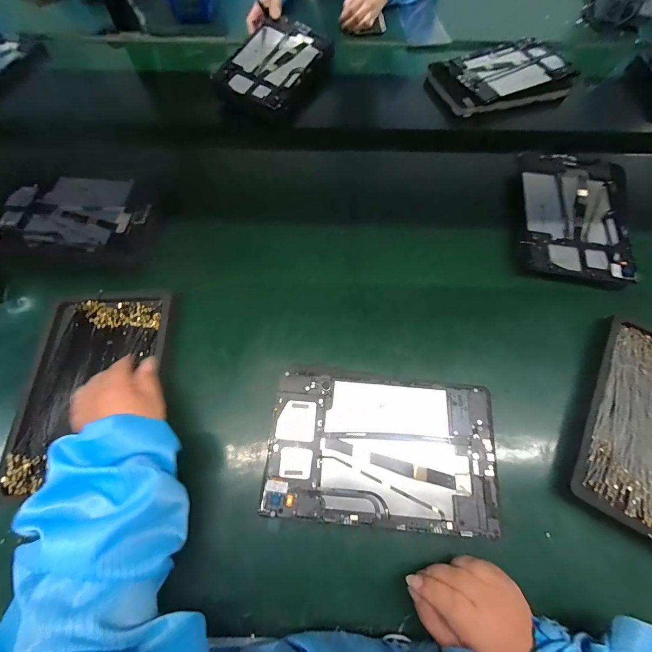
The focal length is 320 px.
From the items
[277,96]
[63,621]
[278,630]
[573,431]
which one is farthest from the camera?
[277,96]

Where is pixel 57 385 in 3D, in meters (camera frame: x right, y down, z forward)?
(-0.320, 0.071, 0.382)

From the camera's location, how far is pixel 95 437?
253 millimetres

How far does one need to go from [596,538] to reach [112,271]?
66.4cm

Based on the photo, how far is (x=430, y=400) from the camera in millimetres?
371

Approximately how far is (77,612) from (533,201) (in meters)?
0.681

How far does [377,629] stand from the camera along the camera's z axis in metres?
0.305

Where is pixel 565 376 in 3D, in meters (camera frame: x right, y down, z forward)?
(0.297, 0.063, 0.397)

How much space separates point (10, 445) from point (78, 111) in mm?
825

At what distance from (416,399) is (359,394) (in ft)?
0.216

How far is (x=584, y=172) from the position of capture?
528mm

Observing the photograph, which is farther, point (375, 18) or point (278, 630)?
point (375, 18)

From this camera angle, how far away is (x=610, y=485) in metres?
0.345

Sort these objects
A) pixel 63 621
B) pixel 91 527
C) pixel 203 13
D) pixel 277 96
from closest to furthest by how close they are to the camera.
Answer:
pixel 63 621
pixel 91 527
pixel 277 96
pixel 203 13

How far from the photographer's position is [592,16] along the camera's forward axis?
2.464 ft

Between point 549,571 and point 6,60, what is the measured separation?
1239mm

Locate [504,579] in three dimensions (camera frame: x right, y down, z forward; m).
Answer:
(0.164, 0.233, 0.295)

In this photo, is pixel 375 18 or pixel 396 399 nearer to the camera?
pixel 396 399

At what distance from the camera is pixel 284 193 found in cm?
53.4

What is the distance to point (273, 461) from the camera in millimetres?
343

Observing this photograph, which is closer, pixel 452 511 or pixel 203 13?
pixel 452 511

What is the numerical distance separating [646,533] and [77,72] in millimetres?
1297

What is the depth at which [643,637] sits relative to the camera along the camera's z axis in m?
0.257
